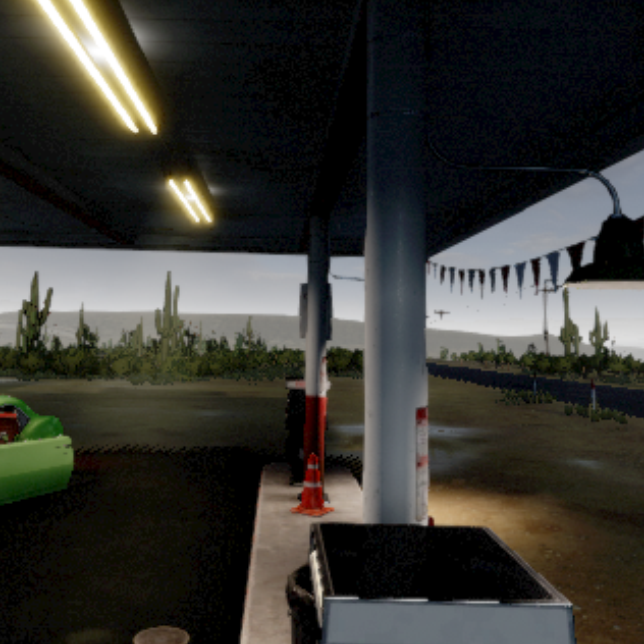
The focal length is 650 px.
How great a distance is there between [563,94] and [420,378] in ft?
10.5

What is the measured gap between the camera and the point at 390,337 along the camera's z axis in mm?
2929

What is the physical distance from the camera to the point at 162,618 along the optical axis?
583 centimetres

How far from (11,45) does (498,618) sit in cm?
435

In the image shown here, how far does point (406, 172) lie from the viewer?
2.94 meters

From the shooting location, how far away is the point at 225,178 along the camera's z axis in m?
7.89

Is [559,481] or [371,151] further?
[559,481]

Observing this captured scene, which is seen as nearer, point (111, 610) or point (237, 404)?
point (111, 610)

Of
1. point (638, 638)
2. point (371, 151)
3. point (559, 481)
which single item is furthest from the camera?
point (559, 481)

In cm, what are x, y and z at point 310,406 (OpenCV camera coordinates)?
(-18, 110, 920)

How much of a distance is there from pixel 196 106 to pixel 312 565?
413 cm

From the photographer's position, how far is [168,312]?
67633 millimetres

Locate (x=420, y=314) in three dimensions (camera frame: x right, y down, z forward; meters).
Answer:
(0.43, -0.05, 2.97)

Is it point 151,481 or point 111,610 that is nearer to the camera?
point 111,610

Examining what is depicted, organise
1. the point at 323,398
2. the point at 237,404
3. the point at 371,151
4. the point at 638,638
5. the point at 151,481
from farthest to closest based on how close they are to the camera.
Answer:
the point at 237,404 → the point at 151,481 → the point at 323,398 → the point at 638,638 → the point at 371,151

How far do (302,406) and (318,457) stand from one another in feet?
3.05

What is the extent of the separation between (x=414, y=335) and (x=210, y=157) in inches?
186

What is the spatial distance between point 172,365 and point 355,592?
47593 mm

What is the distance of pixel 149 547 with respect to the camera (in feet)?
25.0

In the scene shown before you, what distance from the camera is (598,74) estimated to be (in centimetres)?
460

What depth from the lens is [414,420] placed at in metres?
2.94

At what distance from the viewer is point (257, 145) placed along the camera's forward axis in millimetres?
6463

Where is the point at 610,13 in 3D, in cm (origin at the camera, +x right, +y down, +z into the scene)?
(168, -181, 371)
